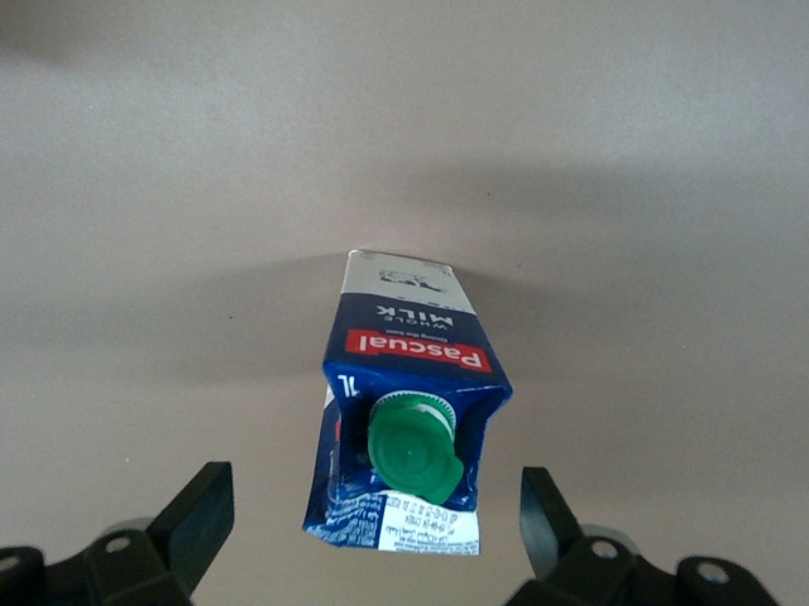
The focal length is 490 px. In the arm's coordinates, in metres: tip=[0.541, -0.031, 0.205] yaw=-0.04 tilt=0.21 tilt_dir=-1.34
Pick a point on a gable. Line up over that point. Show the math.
Gable: pixel (374, 530)
Going straight down, the gripper lands at: (377, 480)
Offset right in the image ≈ -0.002 m
Offset up in the image ≈ -0.023 m
Image right, in the arm's axes = (cos(yaw), sin(yaw)) = (cos(-0.04), sin(-0.04)) = (0.999, -0.040)
Image up, in the arm's axes = (-sin(yaw), cos(yaw)) = (0.040, 0.999)
Move = offset right × image right + offset up × image up = -0.002 × (0.999, -0.040) + (-0.023) × (0.040, 0.999) = (-0.003, -0.023) m
New position = tip + move = (0.541, -0.031) + (-0.003, -0.023) = (0.538, -0.054) m
Length of the move = √((-0.003)² + (-0.023)²) = 0.023 m
Lined up before the move (within 0.02 m)? 0.023 ≥ 0.02, so no
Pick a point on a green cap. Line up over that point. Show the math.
Green cap: pixel (412, 443)
Going straight down, the gripper lands at: (377, 480)
Offset right in the image ≈ 0.012 m
Offset up in the image ≈ 0.016 m
Image right, in the arm's axes = (cos(yaw), sin(yaw)) = (cos(-0.04), sin(-0.04)) = (0.999, -0.040)
Image up, in the arm's axes = (-sin(yaw), cos(yaw)) = (0.040, 0.999)
Move = offset right × image right + offset up × image up = 0.012 × (0.999, -0.040) + 0.016 × (0.040, 0.999) = (0.013, 0.016) m
New position = tip + move = (0.541, -0.031) + (0.013, 0.016) = (0.554, -0.015) m
Length of the move = √(0.013² + 0.016²) = 0.021 m
Lined up before the move (within 0.02 m)? 0.021 ≥ 0.02, so no
